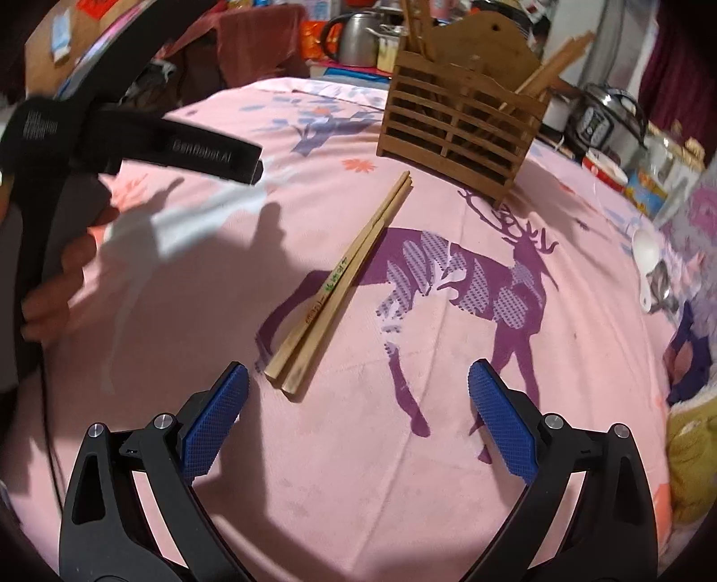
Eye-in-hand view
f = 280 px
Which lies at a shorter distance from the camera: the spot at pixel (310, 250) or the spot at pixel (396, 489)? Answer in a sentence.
For the spot at pixel (310, 250) versus the spot at pixel (396, 489), closer to the camera is the spot at pixel (396, 489).

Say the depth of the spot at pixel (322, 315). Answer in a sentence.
From where the picture was taken, the spot at pixel (322, 315) is about 13.6cm away.

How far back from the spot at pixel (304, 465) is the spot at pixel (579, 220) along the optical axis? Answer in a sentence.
The range offset of the spot at pixel (579, 220) beyond the spot at pixel (304, 465) is 16.8cm.

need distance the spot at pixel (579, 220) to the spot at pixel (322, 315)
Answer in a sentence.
As the crow flies, the spot at pixel (579, 220) to the spot at pixel (322, 315) is 33.9cm.

